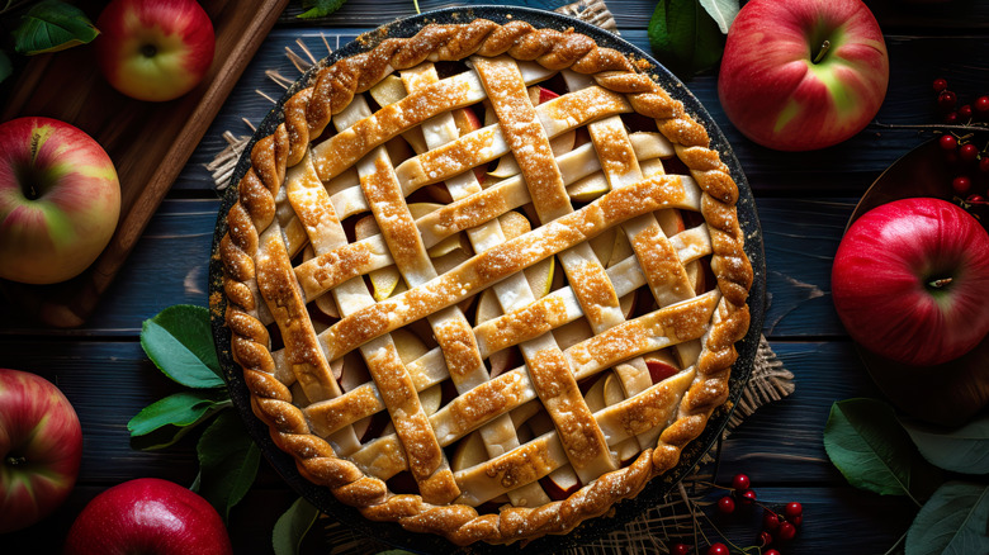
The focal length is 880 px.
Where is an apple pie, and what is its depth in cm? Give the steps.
Location: (484, 278)
Endpoints: (222, 243), (747, 316)
Size in pixels = √((747 - 222)² + (316 - 243)²) = 530 px
Real size ≈ 23.5 cm
Distance from the camera = focal length · real size / size in pixels = 880 · 23.5 / 530 = 39.0 cm
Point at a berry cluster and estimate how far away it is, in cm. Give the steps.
Location: (965, 143)
Endpoints: (945, 80), (976, 203)
Size in pixels = √((976 - 945)² + (203 - 80)²) = 127 px
Real size ≈ 6.7 cm
Distance from the camera = focal length · real size / size in pixels = 880 · 6.7 / 127 = 46.4 cm
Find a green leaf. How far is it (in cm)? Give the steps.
Location: (876, 450)
Endpoints: (831, 409), (927, 496)
Size in pixels = √((927 - 831)² + (496 - 409)²) = 130 px
Real size ≈ 6.7 cm
Distance from the camera = focal length · real size / size in pixels = 880 · 6.7 / 130 = 45.4 cm
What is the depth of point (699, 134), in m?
0.396
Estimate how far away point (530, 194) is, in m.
0.389
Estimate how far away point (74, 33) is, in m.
0.429
